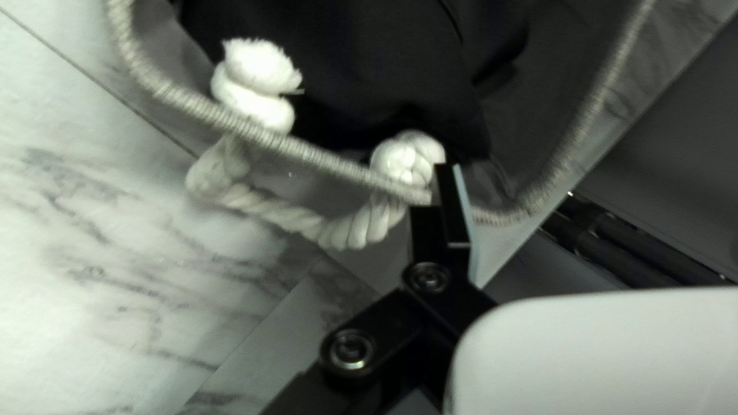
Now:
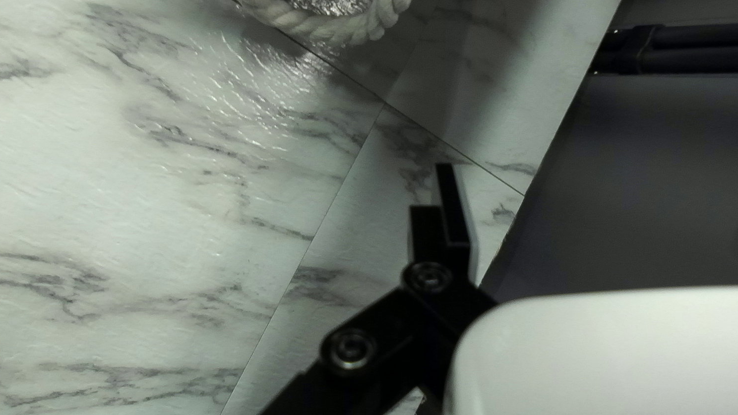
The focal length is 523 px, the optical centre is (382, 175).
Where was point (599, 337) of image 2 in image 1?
on the gripper
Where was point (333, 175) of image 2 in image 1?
[254, 315]
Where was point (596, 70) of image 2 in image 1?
[544, 228]
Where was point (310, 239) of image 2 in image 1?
[214, 369]
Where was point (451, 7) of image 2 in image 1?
hidden
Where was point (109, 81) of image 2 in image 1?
[34, 222]
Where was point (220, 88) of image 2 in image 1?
[155, 234]
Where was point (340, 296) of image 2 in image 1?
out of view
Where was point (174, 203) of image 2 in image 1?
[79, 335]
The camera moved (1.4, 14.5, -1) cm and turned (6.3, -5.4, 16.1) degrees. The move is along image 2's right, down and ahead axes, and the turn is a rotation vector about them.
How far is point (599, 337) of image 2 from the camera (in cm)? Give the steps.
Same point in image 1: it moves with the camera, so can't triangulate
Depth ≈ 7.3 cm
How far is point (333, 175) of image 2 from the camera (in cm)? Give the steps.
Same point in image 1: (254, 315)
Lens distortion: small
Corrected for the turn = (254, 315) rotated by (-6.3, 5.4, -16.1) degrees = (353, 400)
Parallax in y = 400 - 175 = 225 px
Pixels from centre = 400 - 175 = 225 px
Depth = (focal length × move down - pixels from centre × move ahead) / parallax = (523 × 14.5 - 225 × (-1)) / 225 = (7583.5 - (-225)) / 225 = 7808.5 / 225 = 34.7 cm
